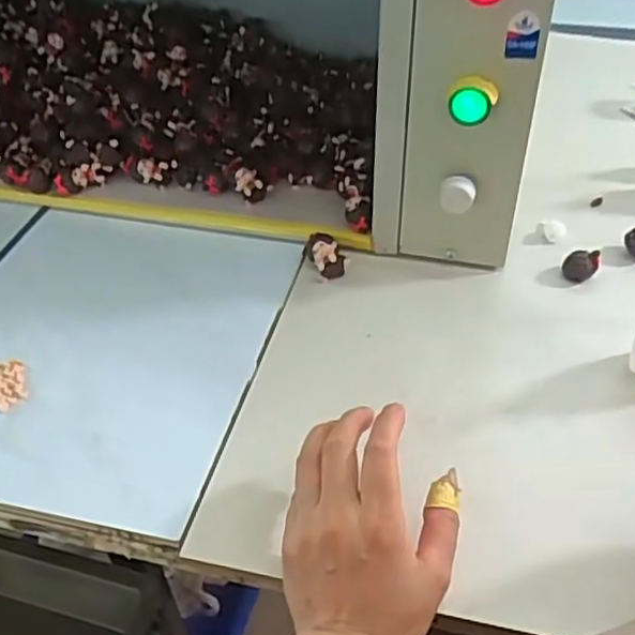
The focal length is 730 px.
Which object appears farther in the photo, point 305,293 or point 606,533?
point 305,293

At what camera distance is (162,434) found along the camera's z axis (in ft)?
1.607

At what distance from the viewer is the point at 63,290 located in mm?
584

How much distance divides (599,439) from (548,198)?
27.7cm

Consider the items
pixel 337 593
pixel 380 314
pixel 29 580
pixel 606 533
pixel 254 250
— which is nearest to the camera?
pixel 337 593

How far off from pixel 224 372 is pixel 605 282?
1.012 feet

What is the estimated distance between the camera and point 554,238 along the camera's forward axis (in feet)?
2.032

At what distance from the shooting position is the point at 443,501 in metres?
0.393

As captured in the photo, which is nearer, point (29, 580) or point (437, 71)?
point (437, 71)

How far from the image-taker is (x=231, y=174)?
64.9 centimetres

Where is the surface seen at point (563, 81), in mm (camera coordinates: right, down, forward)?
(275, -262, 820)

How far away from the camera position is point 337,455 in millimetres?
385

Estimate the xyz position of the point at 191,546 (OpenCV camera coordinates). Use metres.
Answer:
(-0.073, 0.132, 0.415)

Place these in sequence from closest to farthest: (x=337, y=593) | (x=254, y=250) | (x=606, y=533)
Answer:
(x=337, y=593) < (x=606, y=533) < (x=254, y=250)

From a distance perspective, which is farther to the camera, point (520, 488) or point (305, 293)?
point (305, 293)

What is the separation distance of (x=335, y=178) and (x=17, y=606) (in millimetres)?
510

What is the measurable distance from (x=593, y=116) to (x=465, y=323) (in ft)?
1.207

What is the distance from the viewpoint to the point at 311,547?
37.0 cm

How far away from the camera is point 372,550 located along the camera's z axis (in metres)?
0.360

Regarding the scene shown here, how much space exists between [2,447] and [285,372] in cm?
19.2

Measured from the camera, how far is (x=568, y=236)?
615 mm

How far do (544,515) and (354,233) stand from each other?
0.279 meters

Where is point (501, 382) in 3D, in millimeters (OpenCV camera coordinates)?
(128, 46, 506)
